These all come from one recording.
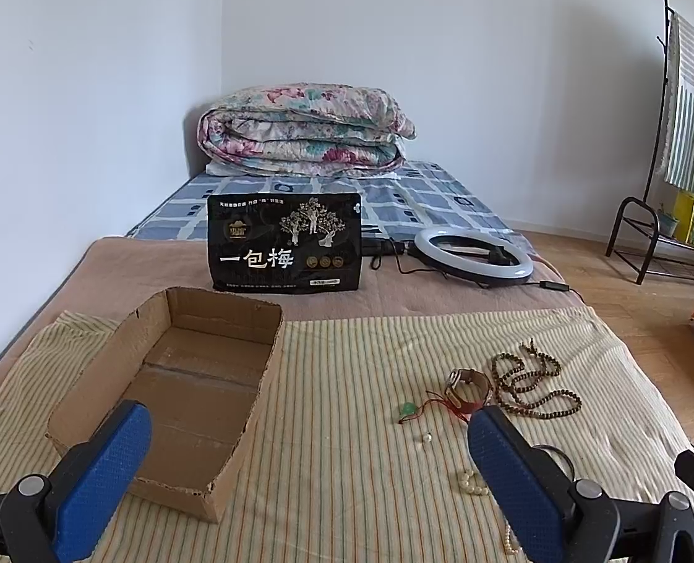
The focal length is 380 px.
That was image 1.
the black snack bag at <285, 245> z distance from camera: 58 centimetres
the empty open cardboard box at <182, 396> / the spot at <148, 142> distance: 79 centimetres
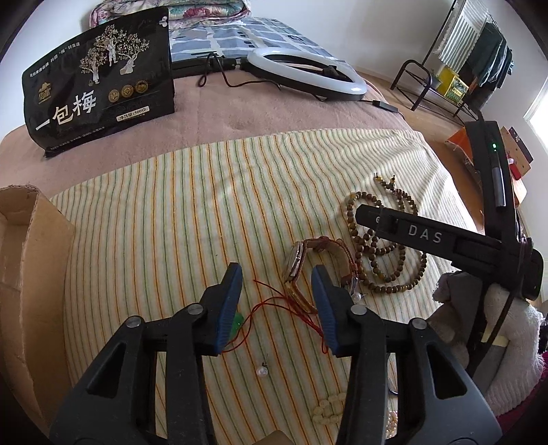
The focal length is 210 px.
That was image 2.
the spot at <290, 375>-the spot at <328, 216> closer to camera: The spot at <290, 375>
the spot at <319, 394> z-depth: 12 centimetres
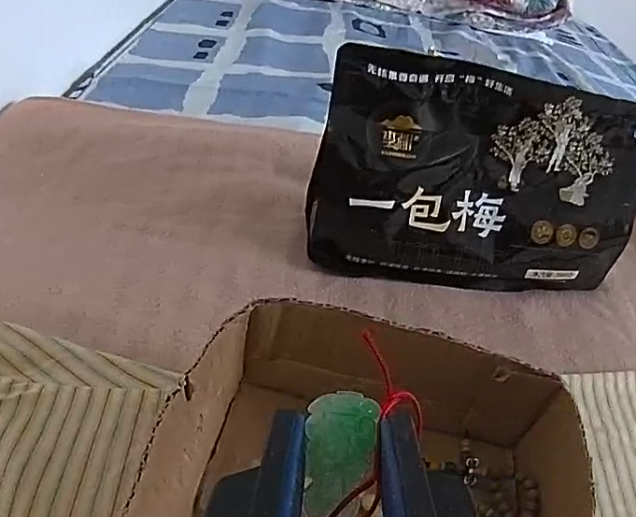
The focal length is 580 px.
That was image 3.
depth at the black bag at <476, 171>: 37 centimetres
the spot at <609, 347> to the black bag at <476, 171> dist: 16 centimetres
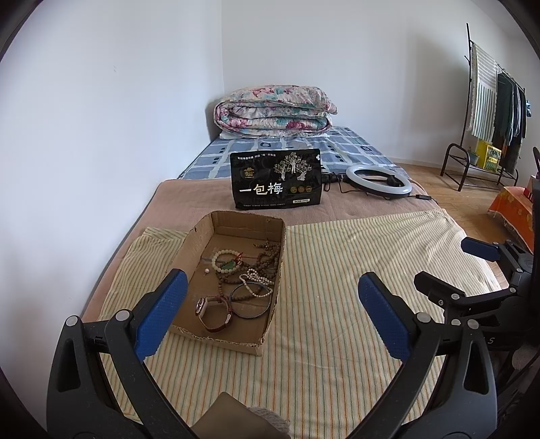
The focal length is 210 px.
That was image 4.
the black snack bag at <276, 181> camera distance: 54 centimetres
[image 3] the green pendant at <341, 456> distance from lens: 13 centimetres
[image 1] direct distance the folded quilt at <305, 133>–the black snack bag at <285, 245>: 80 centimetres
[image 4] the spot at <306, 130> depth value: 121 centimetres
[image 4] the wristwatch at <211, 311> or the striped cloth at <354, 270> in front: The wristwatch
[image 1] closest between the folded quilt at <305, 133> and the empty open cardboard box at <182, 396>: The empty open cardboard box
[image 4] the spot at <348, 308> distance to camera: 31 centimetres
